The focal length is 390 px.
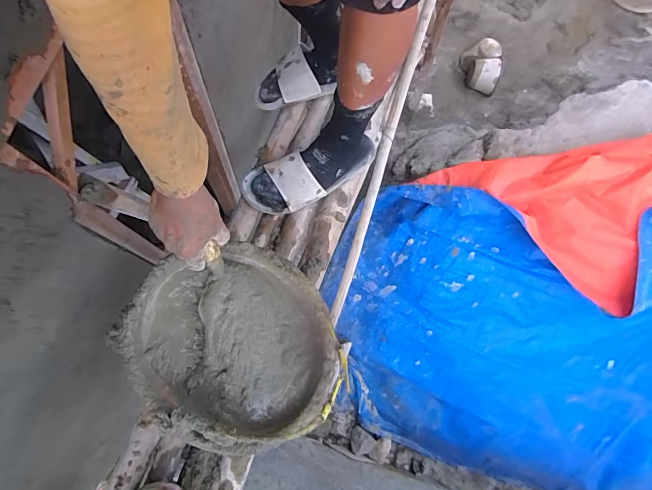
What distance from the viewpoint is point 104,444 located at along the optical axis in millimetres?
1122

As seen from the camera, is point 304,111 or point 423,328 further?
point 423,328

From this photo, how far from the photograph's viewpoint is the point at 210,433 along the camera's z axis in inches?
18.11

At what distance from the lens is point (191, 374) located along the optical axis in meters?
0.54

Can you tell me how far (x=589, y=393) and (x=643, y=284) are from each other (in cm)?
70.6

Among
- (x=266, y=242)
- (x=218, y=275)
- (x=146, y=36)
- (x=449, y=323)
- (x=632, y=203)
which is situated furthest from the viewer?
(x=449, y=323)

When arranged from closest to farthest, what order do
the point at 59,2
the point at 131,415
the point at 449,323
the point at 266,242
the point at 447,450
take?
the point at 59,2, the point at 266,242, the point at 131,415, the point at 449,323, the point at 447,450

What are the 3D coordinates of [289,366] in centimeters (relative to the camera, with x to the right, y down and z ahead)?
(-5.1, 16.4, 53.5)

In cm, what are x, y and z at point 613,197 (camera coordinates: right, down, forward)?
(121.3, -20.2, 174.0)

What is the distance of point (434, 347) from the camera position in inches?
87.33

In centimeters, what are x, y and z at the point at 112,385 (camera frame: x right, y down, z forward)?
(-57.0, 37.4, 101.6)

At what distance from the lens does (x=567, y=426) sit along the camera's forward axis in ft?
7.09

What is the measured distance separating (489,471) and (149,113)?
2805mm

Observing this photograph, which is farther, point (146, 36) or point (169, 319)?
point (169, 319)

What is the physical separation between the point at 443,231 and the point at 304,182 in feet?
4.82

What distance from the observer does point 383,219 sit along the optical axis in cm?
225.9

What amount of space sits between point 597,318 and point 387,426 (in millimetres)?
1333

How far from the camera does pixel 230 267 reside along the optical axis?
0.55 meters

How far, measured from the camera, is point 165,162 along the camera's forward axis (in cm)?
37.3

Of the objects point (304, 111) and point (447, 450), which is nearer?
point (304, 111)

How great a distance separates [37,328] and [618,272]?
2.07 meters

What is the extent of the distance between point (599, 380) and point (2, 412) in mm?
2421

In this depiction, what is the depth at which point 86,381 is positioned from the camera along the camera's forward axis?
34.78 inches
